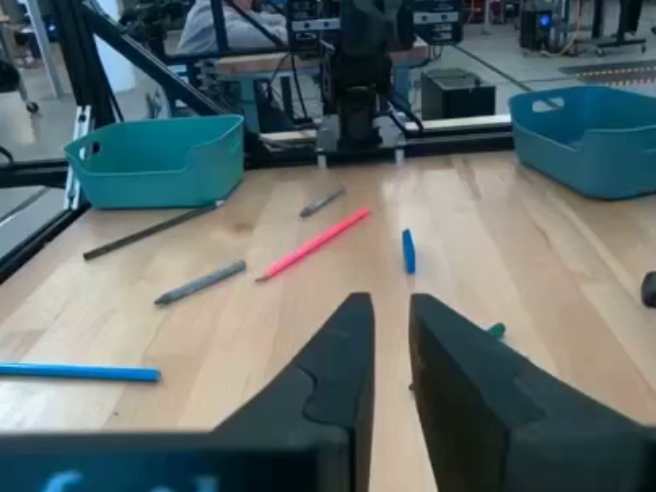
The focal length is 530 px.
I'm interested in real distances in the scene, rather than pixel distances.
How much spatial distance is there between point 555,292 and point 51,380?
37.7cm

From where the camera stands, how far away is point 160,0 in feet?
6.686

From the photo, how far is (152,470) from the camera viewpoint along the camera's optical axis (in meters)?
0.037

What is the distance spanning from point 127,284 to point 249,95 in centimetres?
163.5

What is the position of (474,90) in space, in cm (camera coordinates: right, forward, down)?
(68.4, 240.9, -72.5)

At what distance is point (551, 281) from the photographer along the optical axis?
422 mm

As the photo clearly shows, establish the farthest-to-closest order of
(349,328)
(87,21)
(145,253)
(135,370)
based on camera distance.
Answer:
(87,21) → (145,253) → (135,370) → (349,328)

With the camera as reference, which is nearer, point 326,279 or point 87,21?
point 326,279

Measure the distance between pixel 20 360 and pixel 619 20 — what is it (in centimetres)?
603.0

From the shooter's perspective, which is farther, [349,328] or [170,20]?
[170,20]

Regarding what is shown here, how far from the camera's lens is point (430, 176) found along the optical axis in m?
0.660

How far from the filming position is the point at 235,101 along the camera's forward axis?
2.042 metres

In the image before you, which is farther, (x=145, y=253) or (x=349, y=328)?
(x=145, y=253)

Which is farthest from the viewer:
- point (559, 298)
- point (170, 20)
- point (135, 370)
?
point (170, 20)

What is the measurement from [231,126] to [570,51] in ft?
17.376

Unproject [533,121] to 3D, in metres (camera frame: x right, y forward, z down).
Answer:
(0.272, 0.682, -0.165)

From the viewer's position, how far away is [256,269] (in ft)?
1.603

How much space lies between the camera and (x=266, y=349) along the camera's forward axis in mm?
383

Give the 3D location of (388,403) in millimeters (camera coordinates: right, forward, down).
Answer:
(37, 323, 95)

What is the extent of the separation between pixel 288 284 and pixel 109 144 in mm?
400

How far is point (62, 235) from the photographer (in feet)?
1.979

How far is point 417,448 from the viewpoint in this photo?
0.290m

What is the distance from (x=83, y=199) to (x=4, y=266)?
0.554 feet
